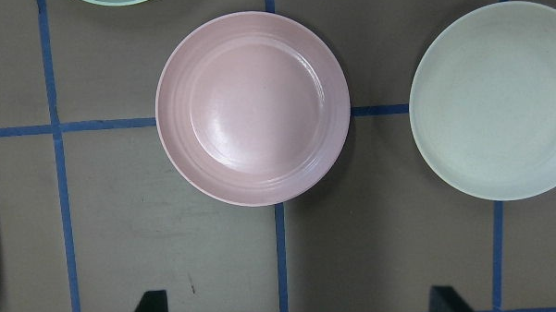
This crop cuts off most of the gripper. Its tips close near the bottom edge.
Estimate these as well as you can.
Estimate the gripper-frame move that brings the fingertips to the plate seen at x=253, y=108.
0.025 metres to the left; 0.062 metres up; 0.316 metres forward.
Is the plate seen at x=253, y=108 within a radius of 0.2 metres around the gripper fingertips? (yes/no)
No.
